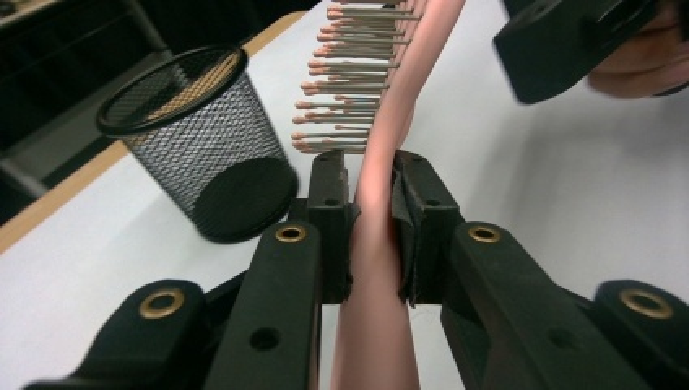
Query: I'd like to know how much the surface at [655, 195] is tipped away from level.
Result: 0°
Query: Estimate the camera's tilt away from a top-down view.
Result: 47°
